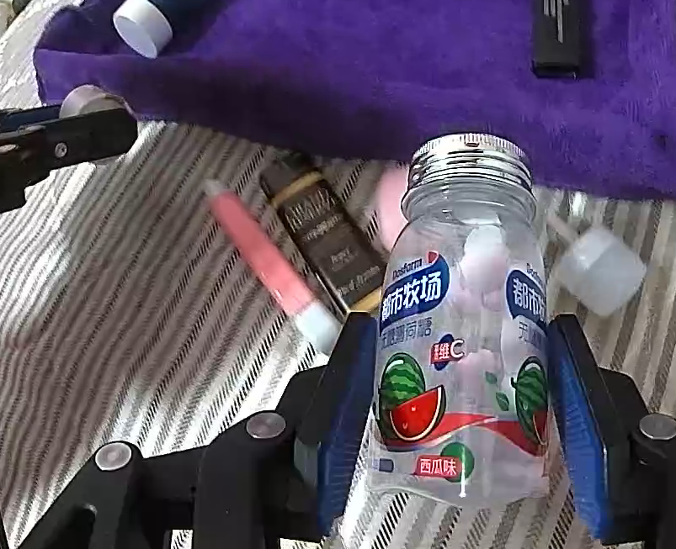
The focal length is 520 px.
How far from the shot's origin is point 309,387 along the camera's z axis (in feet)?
0.32

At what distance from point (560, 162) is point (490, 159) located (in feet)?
0.16

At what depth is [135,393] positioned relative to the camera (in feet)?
0.62

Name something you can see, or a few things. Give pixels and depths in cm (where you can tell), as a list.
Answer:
- clear candy bottle (465, 340)
- purple towel (385, 29): 21.9 cm

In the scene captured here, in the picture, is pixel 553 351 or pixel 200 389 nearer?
pixel 553 351

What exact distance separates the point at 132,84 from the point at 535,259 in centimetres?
20.3

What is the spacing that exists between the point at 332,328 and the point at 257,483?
0.299 feet

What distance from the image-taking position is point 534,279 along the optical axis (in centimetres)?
10.2

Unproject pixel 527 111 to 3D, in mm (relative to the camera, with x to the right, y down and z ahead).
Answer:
(56, -49, 142)

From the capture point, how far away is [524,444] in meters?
0.09

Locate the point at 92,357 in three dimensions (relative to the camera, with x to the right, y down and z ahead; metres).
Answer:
(-0.106, 0.038, 0.202)

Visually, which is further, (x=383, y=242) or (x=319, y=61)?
(x=319, y=61)

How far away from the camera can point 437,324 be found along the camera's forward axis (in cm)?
9.9

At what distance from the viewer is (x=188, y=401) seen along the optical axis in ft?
0.60

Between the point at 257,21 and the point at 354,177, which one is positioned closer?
the point at 354,177

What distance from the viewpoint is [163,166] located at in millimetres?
232

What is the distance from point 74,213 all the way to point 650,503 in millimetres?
260

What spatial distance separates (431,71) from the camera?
20.1cm
